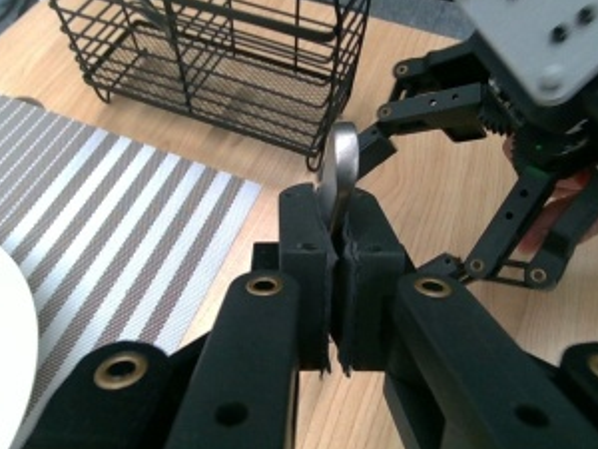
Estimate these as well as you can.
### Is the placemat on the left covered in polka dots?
No, the placemat has stripes.

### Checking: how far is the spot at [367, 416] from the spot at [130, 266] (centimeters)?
18.2cm

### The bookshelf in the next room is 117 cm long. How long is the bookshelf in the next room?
117 cm

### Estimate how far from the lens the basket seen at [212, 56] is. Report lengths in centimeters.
39.4cm

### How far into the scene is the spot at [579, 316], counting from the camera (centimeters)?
28.6cm

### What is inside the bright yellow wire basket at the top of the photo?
The basket is black, and it looks empty

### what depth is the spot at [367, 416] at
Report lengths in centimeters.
25.3cm

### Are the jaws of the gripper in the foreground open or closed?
Closed on a metal object

